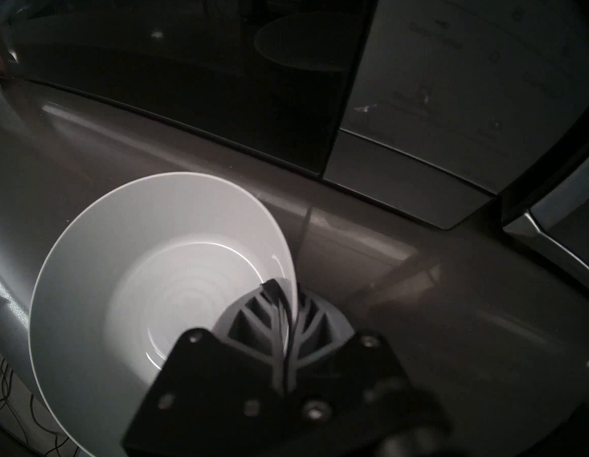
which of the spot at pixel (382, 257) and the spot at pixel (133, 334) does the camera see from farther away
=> The spot at pixel (382, 257)
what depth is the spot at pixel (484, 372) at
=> Approx. 13.0 centimetres
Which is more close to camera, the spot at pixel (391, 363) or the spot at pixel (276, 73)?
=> The spot at pixel (391, 363)
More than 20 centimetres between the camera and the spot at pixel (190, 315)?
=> No
